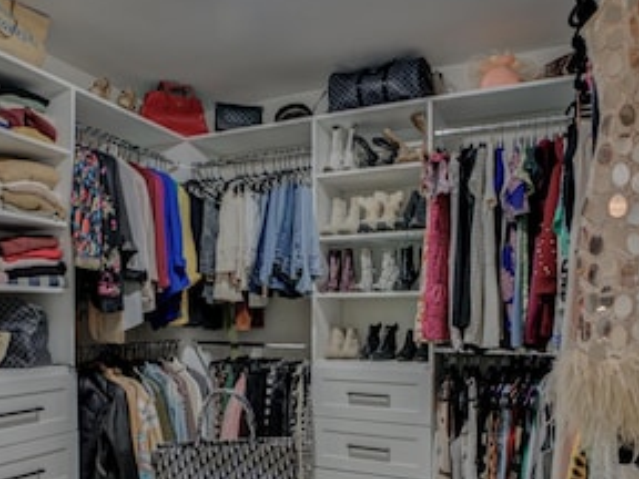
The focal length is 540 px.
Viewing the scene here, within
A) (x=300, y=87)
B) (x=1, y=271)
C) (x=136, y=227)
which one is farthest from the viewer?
(x=300, y=87)

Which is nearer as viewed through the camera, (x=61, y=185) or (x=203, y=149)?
(x=61, y=185)

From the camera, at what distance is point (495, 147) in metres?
2.57

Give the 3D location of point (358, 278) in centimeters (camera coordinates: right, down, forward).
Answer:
(20, 23, 292)

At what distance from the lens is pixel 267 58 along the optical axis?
9.70 ft

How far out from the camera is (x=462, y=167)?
8.39 feet

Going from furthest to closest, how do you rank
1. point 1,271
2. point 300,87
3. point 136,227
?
point 300,87 → point 136,227 → point 1,271

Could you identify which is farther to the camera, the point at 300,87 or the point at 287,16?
the point at 300,87

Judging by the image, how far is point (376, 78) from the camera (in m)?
2.90

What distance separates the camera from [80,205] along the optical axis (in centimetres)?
243

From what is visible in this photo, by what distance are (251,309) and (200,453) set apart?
1875mm

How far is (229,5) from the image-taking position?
2.48 meters

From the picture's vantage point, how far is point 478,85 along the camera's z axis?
2.79 meters

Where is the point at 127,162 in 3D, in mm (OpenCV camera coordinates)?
(-952, -355, 2703)

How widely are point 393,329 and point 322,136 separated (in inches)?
43.7

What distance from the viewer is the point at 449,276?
2.45 metres

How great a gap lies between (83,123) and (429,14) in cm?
180

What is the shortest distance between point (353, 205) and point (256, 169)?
85 cm

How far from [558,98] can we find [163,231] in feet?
6.66

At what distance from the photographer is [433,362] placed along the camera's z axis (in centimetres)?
257

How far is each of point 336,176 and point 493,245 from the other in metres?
0.92

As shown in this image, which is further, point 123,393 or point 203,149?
point 203,149

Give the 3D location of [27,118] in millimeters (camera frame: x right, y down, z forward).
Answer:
(-1267, -502, 2385)
